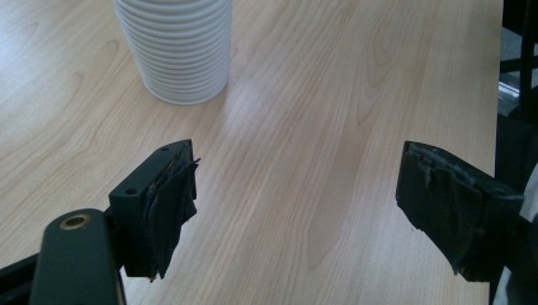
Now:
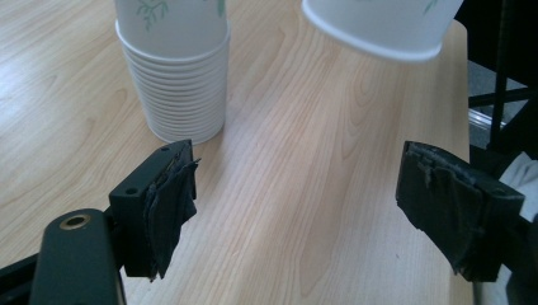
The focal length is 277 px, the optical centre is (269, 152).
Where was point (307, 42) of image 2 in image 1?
out of view
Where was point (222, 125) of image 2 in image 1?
[226, 83]
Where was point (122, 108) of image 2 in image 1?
[114, 62]
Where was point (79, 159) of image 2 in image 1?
[67, 118]
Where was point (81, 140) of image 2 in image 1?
[69, 97]
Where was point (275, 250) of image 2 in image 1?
[282, 220]
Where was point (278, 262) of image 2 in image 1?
[285, 233]
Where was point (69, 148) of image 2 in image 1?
[56, 105]
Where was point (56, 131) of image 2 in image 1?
[41, 86]
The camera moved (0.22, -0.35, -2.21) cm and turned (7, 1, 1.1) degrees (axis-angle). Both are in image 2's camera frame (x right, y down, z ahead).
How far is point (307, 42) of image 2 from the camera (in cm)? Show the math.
In image 1: out of view, so can't triangulate
Estimated depth ~ 35.2 cm
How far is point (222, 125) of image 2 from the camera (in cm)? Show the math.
In image 1: (226, 83)
Lens distortion: small
Without the rotation = (226, 83) rotated by (-7, -1, -1.1) degrees = (221, 119)
Disparity in y = 119 - 125 = -6 px, too small to triangulate
Estimated depth ~ 26.3 cm
